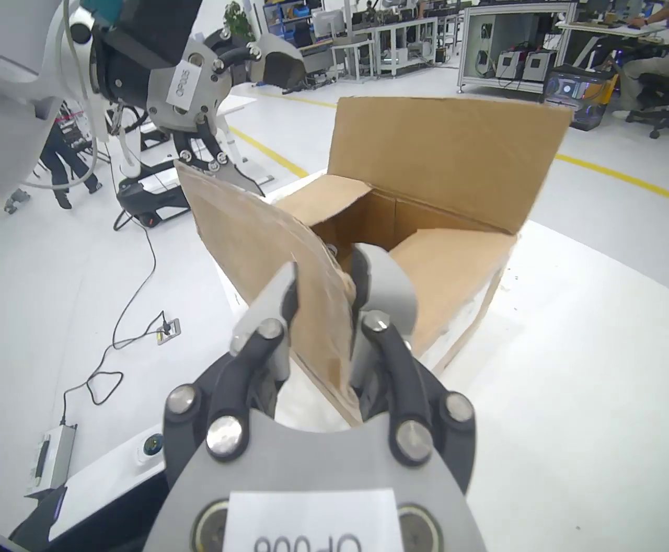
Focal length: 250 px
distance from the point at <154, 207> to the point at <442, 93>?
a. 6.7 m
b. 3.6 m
b

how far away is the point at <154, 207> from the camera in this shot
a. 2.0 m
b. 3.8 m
a

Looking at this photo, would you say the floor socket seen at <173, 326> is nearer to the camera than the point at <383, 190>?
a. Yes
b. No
b

